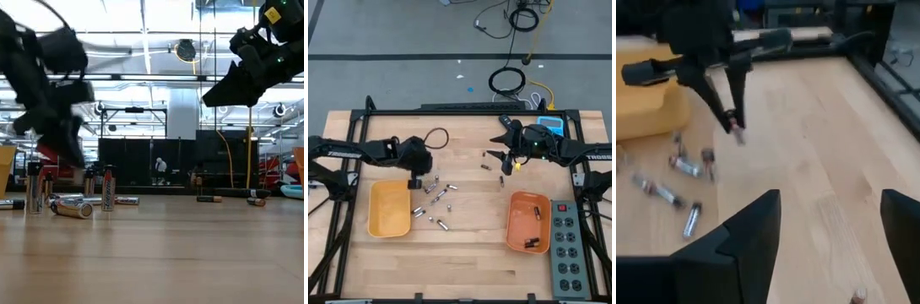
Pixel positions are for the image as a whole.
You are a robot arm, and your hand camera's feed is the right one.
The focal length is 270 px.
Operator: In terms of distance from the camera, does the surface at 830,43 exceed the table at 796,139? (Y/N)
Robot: Y
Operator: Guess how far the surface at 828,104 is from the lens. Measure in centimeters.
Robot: Somewhere near 48.6 cm.
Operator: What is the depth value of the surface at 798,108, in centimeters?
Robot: Around 47.9 cm.
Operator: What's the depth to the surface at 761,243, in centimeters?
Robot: 7.9 cm.
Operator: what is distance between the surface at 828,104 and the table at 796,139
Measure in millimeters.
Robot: Somewhere around 116 mm.
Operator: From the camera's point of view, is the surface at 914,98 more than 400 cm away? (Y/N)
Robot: N
